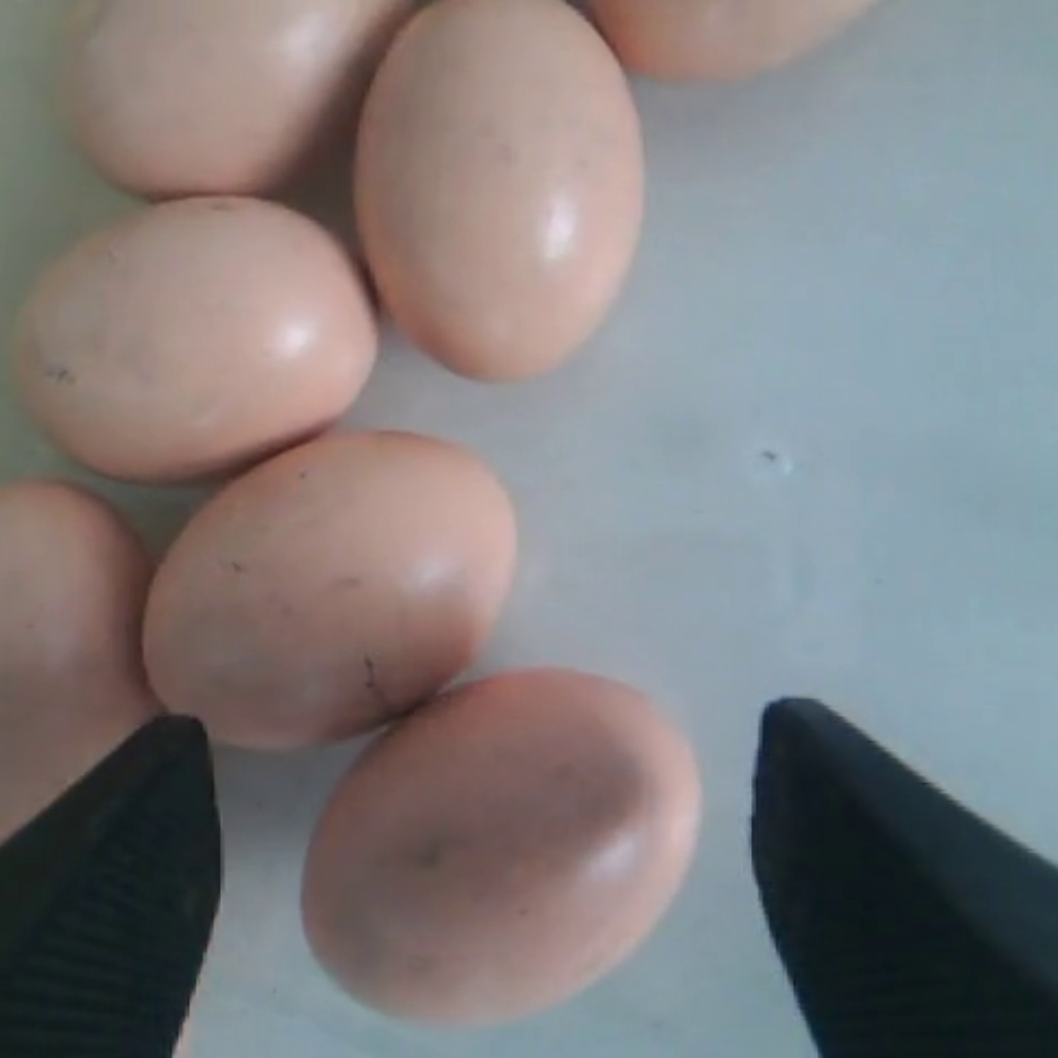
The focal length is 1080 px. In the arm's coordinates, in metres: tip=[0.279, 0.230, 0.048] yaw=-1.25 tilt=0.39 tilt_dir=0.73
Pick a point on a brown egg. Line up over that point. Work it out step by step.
Brown egg: at (505, 858)
Spot straight below the gripper: (507, 739)
Gap right in the picture ≈ 0.001 m
Gap up in the picture ≈ -0.013 m
Picture right, in the arm's axes = (cos(yaw), sin(yaw)) = (cos(-1.25), sin(-1.25)) = (0.315, -0.949)
Picture up, in the arm's axes = (-sin(yaw), cos(yaw)) = (0.949, 0.315)
Move = gap right × picture right + gap up × picture up = 0.001 × (0.315, -0.949) + (-0.013) × (0.949, 0.315) = (-0.012, -0.005) m
Goal = tip + move = (0.279, 0.230) + (-0.012, -0.005) = (0.267, 0.225) m
Length of the move = √((-0.012)² + (-0.005)²) = 0.013 m
Lined up before the move (within 0.02 m)? 0.013 < 0.02, so yes
